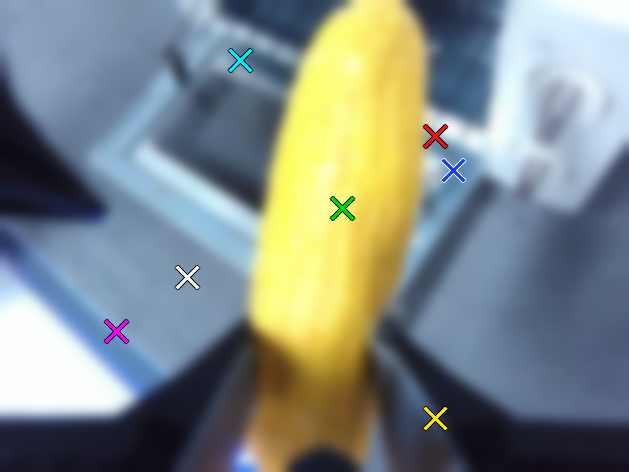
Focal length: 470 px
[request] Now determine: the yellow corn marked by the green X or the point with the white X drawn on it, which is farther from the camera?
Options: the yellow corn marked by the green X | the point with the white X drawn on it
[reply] the point with the white X drawn on it
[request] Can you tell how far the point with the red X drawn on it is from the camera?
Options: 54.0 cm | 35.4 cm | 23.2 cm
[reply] 35.4 cm
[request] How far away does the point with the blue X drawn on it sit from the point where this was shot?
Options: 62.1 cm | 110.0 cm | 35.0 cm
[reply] 35.0 cm
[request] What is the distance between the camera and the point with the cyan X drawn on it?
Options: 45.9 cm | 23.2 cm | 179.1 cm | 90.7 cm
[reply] 45.9 cm
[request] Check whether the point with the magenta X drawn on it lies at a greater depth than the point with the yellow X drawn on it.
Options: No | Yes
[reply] Yes
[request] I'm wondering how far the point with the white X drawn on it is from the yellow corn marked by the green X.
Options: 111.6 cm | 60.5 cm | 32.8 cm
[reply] 32.8 cm
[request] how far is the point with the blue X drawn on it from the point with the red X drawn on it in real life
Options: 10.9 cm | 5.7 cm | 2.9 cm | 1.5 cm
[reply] 2.9 cm
